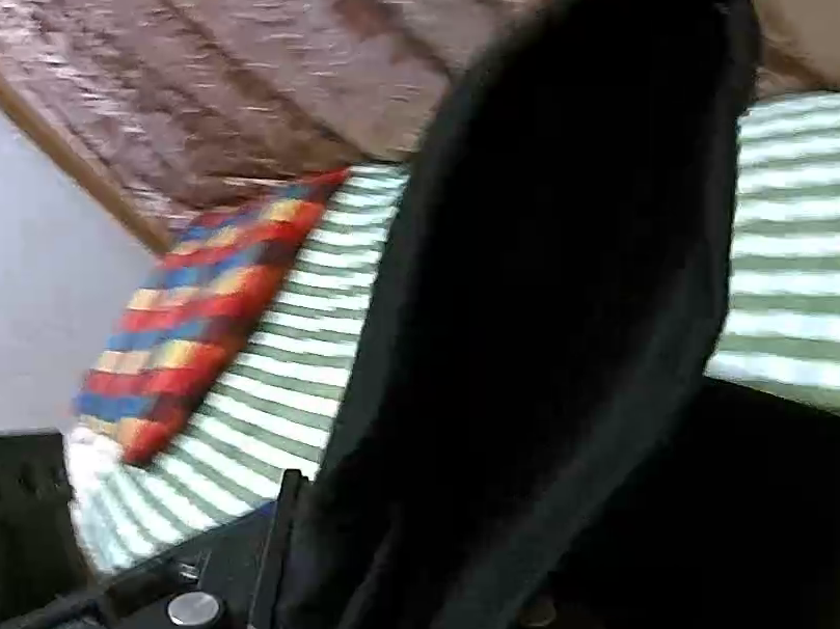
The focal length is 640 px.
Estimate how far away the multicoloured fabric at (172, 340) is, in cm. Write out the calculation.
Real span: about 40.1 cm
Edges: (104, 433), (290, 184)
Span in pixels = sqrt((290 - 104)^2 + (433 - 184)^2) = 311 px
Depth = focal length * real span / span in pixels = 640 * 40.1 / 311 = 82.5 cm
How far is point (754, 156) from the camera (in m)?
0.35
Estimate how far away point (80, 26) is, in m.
0.75
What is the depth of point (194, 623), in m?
0.08
